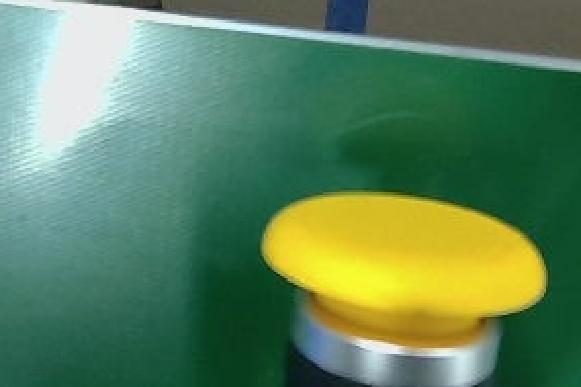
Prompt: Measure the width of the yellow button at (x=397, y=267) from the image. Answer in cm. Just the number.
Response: 4.2

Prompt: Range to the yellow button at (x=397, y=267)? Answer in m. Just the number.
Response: 0.134

